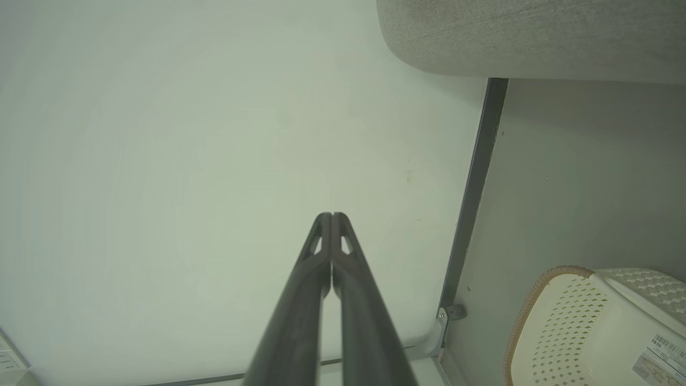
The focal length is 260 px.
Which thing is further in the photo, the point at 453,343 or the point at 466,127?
the point at 453,343

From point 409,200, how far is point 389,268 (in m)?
0.230

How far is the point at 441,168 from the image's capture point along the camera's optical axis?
651mm

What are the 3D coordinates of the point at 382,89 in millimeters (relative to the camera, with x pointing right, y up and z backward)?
(81, 250, -539)

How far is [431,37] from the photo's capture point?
0.912 feet

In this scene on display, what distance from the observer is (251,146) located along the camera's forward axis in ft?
1.813

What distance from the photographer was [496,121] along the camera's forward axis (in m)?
0.609

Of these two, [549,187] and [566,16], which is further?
[549,187]

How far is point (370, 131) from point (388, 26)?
23.2cm

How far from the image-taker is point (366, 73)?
0.520m

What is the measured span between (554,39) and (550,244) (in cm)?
48.5

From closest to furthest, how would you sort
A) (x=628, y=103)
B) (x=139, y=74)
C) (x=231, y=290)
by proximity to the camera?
(x=628, y=103) < (x=139, y=74) < (x=231, y=290)

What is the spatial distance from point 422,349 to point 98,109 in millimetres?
1108

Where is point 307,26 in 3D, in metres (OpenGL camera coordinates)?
(-0.065, 0.330, -0.466)

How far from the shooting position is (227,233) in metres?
0.643

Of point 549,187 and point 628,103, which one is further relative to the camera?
point 549,187

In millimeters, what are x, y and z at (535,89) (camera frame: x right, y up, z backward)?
(383, 242, -514)

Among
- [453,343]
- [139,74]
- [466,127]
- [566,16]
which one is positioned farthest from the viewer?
[453,343]

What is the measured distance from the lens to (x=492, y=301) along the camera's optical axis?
0.709 metres

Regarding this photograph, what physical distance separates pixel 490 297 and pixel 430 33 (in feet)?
2.262

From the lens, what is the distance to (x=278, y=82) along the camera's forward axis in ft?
1.650

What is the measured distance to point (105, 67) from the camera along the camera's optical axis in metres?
0.439

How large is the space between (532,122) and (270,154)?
55.1 cm
